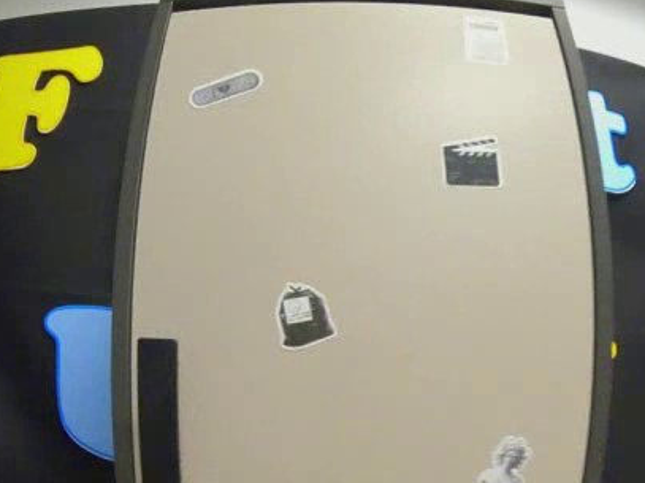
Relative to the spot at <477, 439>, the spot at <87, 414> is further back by 43cm.
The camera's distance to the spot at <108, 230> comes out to 88cm.
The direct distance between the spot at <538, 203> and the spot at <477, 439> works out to 22cm.
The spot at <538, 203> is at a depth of 40cm.
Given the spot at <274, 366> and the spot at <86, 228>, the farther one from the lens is the spot at <86, 228>.
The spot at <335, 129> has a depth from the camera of 42cm.
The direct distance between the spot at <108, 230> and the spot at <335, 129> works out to 61cm.
